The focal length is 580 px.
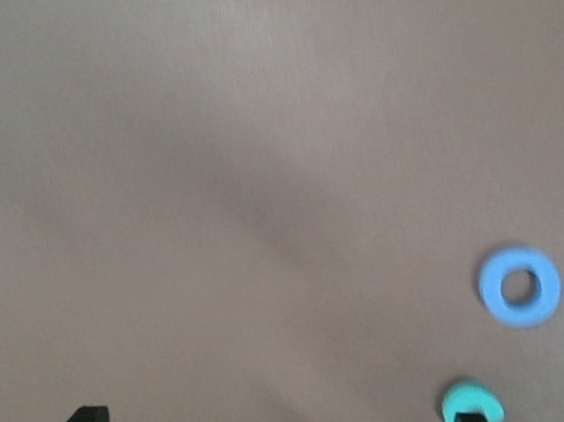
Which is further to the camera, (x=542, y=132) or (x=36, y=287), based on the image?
(x=36, y=287)

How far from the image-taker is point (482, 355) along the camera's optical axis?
247 millimetres

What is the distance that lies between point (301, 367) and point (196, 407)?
5.3 centimetres

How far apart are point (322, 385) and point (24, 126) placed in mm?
177

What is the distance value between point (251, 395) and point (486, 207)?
0.13 m

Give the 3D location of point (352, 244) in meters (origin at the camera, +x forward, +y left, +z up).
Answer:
(0.252, -0.031, -0.014)

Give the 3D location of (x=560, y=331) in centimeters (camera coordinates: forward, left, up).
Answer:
(24.2, -12.0, -5.2)

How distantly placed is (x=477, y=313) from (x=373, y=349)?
0.05 m

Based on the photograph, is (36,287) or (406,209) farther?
(36,287)

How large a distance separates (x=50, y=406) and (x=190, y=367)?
7.1cm

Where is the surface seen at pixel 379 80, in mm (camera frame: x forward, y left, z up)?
(245, -41, 55)

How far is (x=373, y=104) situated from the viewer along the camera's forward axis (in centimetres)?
24.6

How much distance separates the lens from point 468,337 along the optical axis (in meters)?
0.25

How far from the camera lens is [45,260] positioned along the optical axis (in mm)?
272

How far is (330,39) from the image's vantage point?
247 mm

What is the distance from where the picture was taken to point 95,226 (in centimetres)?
26.8

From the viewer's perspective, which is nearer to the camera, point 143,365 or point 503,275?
point 503,275

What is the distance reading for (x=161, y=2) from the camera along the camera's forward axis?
0.26 meters

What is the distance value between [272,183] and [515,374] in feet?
0.44

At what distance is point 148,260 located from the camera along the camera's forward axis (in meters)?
0.27

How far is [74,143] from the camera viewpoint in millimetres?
266
